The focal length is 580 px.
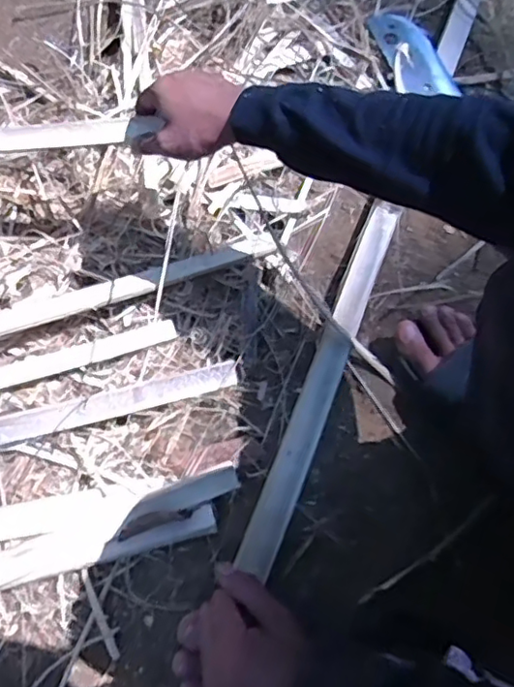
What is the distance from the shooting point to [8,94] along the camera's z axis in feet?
2.292

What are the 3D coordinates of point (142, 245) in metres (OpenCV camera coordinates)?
(-0.135, -0.116, 0.674)

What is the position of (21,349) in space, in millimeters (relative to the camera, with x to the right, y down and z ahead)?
(-257, 3, 645)

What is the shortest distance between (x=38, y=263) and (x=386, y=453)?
430 mm

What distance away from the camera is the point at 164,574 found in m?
0.623

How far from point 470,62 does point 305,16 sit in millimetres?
235

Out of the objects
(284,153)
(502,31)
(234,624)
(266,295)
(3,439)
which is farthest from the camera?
(502,31)

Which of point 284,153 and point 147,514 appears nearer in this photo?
point 284,153

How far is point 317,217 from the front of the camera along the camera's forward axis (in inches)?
27.53

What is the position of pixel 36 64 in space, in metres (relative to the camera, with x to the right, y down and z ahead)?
(-0.295, -0.367, 0.704)

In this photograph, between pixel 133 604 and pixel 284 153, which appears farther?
pixel 133 604

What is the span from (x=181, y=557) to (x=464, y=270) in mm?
426

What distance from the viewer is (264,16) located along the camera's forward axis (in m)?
0.688

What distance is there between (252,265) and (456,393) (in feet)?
0.813

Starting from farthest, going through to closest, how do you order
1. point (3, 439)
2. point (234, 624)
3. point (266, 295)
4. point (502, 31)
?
point (502, 31), point (266, 295), point (3, 439), point (234, 624)

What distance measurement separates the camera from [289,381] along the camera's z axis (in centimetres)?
66.3

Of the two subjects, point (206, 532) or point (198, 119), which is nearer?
point (198, 119)

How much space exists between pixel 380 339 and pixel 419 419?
0.089m

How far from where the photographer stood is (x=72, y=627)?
0.608 metres

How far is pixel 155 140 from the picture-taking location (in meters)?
0.487

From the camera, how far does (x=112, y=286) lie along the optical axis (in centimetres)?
62.9

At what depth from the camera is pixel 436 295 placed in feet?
2.250

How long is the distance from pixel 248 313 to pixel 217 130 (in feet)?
0.796
